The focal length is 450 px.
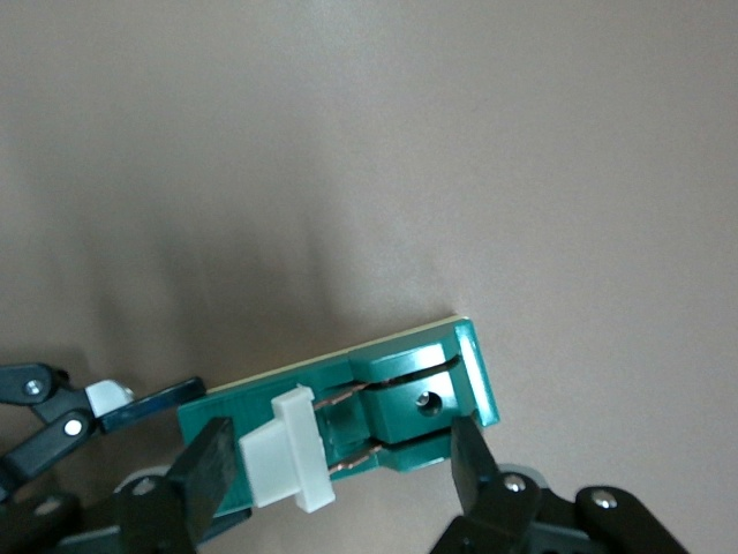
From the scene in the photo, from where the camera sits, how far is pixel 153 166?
0.195m

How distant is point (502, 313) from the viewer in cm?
20.5

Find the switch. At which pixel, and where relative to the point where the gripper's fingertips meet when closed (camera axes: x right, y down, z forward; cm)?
(405,403), offset (2.2, -1.7, -1.0)

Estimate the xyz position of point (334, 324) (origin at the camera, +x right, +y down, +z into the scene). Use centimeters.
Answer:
(-1.6, 2.0, 19.9)

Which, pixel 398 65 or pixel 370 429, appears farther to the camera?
pixel 398 65

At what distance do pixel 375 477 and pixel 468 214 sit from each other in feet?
0.413

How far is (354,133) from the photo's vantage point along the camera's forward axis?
0.203 metres

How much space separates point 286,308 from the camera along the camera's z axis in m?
0.197

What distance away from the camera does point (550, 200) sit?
20.9 centimetres

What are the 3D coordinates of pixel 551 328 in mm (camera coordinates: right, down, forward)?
(84, 23, 207)

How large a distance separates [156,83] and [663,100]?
239mm

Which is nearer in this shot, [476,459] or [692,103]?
[476,459]

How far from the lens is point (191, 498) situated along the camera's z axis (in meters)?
0.119

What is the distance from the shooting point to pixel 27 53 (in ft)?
0.631

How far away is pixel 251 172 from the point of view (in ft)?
0.651

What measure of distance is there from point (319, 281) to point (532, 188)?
0.108 m

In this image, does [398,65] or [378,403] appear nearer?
[378,403]

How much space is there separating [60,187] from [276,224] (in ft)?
0.308
